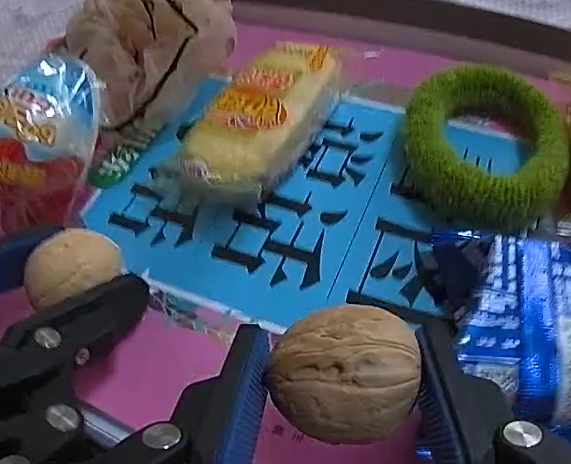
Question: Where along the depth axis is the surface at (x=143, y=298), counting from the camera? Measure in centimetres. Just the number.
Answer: 16.2

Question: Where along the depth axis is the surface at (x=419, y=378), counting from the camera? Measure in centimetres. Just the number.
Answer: 10.2

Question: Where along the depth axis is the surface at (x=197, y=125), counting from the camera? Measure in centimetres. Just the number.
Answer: 18.4

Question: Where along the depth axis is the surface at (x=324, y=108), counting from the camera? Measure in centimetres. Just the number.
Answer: 19.9

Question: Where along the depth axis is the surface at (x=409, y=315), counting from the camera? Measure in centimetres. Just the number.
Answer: 15.8

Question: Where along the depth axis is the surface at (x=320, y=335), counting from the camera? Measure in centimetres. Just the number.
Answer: 10.8

